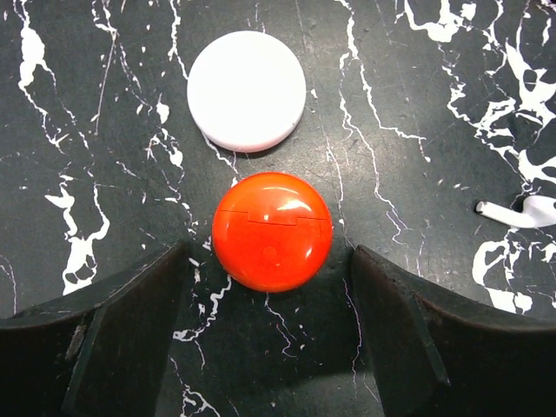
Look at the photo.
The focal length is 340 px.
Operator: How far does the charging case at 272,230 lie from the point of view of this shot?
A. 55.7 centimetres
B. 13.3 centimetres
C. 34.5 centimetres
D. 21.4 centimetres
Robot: B.
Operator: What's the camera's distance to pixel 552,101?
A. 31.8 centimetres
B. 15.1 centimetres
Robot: B.
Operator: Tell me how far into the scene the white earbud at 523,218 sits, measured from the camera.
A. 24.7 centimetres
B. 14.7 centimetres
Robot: B.
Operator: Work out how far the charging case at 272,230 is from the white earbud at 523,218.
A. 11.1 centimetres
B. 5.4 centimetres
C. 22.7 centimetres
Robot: A.
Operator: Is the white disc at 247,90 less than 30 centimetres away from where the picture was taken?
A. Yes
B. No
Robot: A.
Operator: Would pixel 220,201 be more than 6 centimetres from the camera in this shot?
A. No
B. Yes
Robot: B.
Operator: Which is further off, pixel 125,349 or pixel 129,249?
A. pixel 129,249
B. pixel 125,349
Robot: A.
